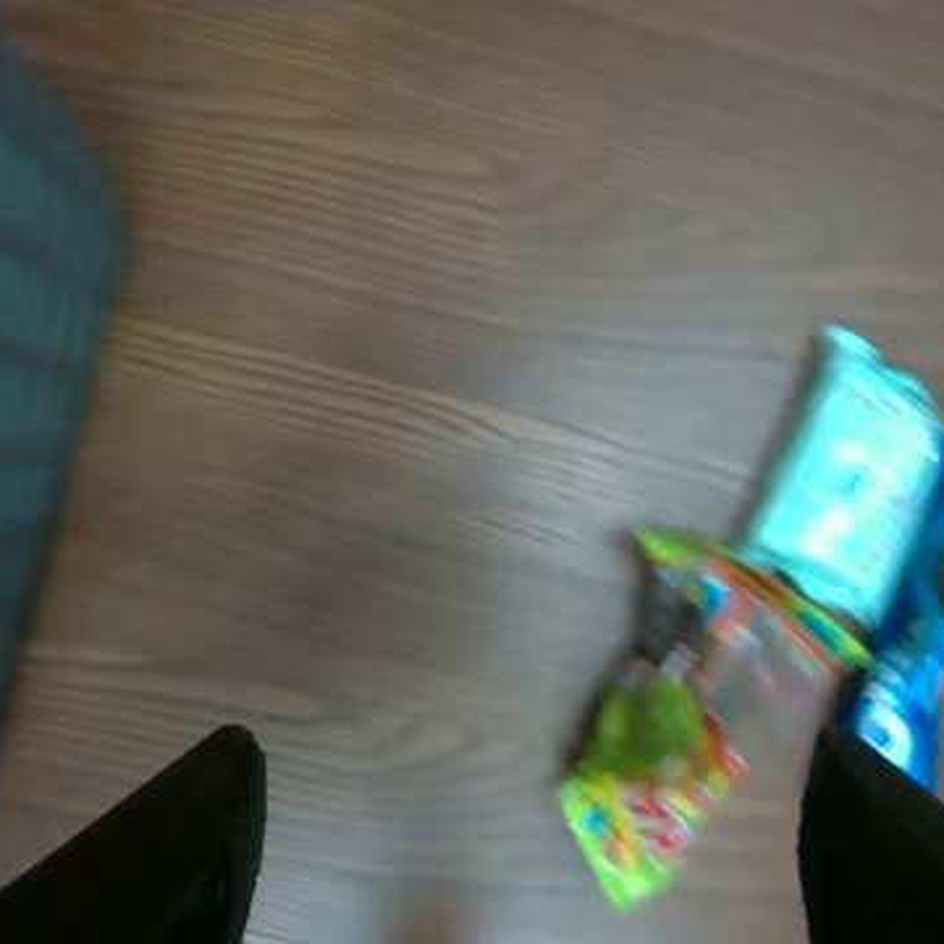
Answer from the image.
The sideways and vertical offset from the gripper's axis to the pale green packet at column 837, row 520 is 6.0 inches to the right and 5.0 inches down.
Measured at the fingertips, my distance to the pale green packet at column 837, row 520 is 13.8 inches.
